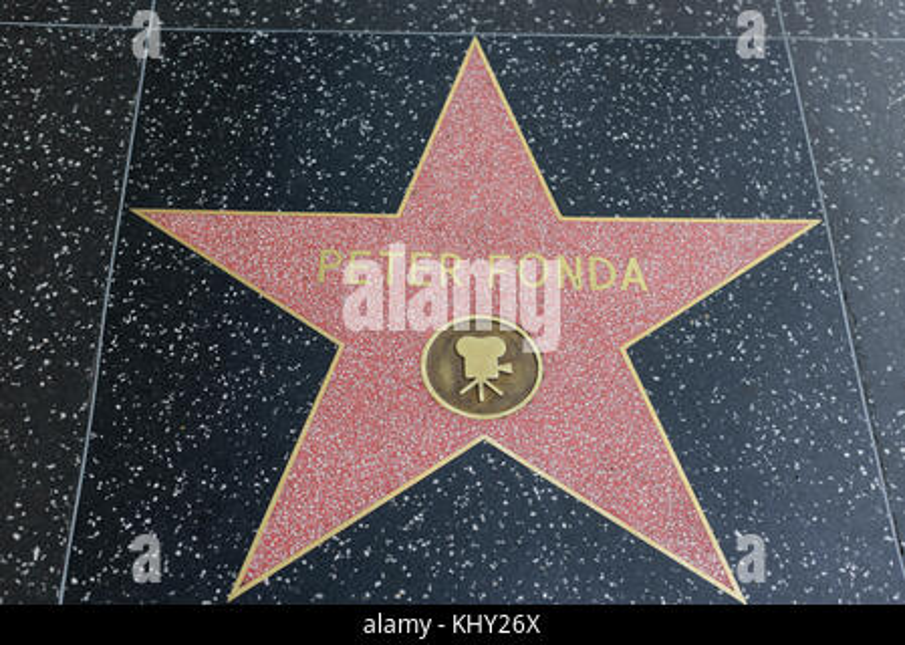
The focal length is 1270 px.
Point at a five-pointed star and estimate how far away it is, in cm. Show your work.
Location: (579, 375)
Endpoints: (138, 212), (797, 236)
Apparent size = sqrt((797 - 138)^2 + (236 - 212)^2) = 659 px
Real size: about 82.6 cm
Distance from the camera = focal length * real size / apparent size = 1270 * 82.6 / 659 = 159.2 cm
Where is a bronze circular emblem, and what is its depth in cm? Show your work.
Location: (482, 367)
Endpoints: (422, 361), (541, 373)
Apparent size = sqrt((541 - 422)^2 + (373 - 361)^2) = 120 px
Real size: about 14.9 cm
Distance from the camera = focal length * real size / apparent size = 1270 * 14.9 / 120 = 157.7 cm
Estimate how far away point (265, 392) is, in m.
1.568
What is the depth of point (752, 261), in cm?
164.7
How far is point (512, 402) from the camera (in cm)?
156.3
